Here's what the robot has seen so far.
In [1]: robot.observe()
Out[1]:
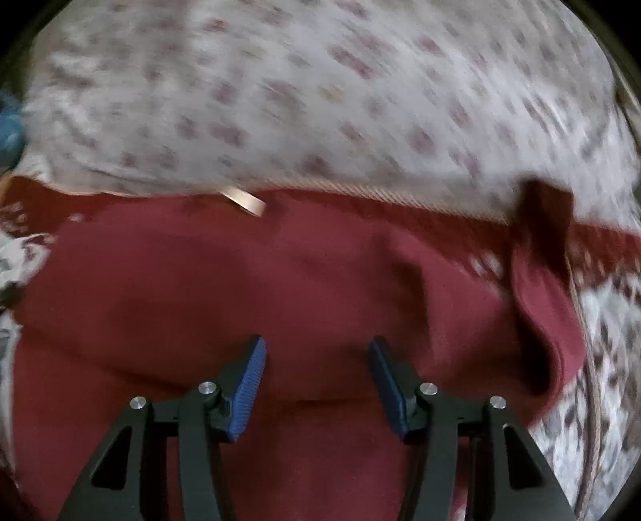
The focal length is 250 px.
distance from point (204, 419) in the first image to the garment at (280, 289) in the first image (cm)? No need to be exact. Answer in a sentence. That's roughly 11 centimetres.
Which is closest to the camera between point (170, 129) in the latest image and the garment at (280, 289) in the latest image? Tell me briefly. the garment at (280, 289) in the latest image
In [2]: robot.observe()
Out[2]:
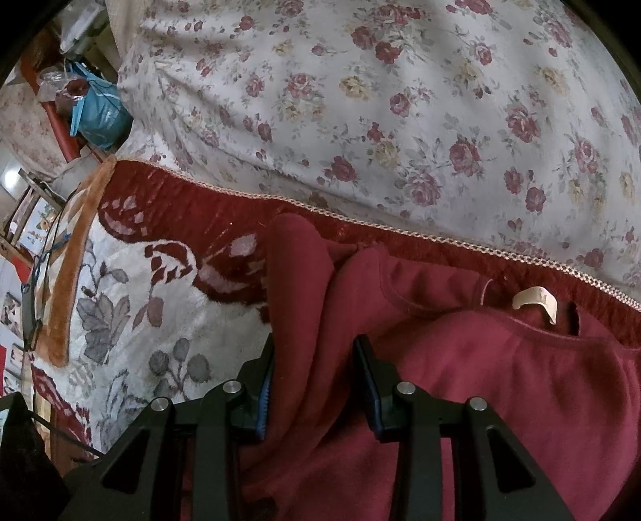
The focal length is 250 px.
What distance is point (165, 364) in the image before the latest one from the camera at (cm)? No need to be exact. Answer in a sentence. The depth is 12 centimetres.
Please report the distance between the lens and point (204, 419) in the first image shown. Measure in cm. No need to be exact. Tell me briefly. About 6 centimetres from the camera.
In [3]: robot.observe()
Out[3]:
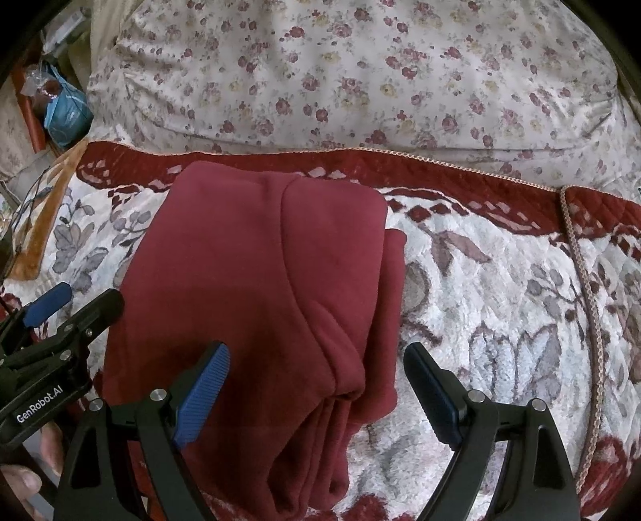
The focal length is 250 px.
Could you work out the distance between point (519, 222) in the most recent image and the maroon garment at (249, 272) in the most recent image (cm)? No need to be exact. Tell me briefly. 33 centimetres
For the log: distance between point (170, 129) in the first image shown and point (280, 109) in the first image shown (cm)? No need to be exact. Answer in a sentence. It's about 14 centimetres.
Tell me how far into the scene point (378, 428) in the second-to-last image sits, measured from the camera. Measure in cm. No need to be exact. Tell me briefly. Roughly 7 centimetres.
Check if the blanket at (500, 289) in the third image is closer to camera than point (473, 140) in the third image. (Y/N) Y
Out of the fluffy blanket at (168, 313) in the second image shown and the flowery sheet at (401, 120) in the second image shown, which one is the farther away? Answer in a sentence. The fluffy blanket is the more distant one.
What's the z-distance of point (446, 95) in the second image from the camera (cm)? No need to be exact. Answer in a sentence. It's roughly 13 centimetres from the lens.
